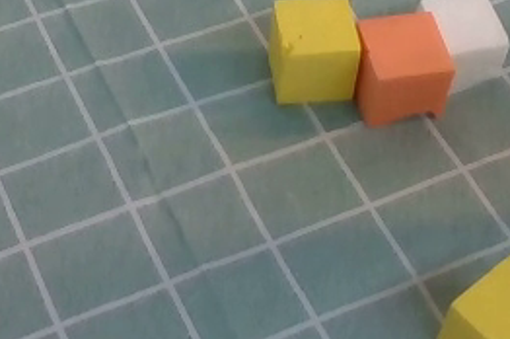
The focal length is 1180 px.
Input: Given the yellow block seen at (509, 326) and the orange block seen at (407, 67), return the one farther from the camera. Format: JSON
Output: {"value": "orange block"}
Input: Measure the width of the orange block seen at (407, 67) from the image. In inches, please. Format: JSON
Output: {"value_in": 1.6}
Input: Give me the depth of the cube seen at (473, 32). In inches, please. Format: JSON
Output: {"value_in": 21.0}
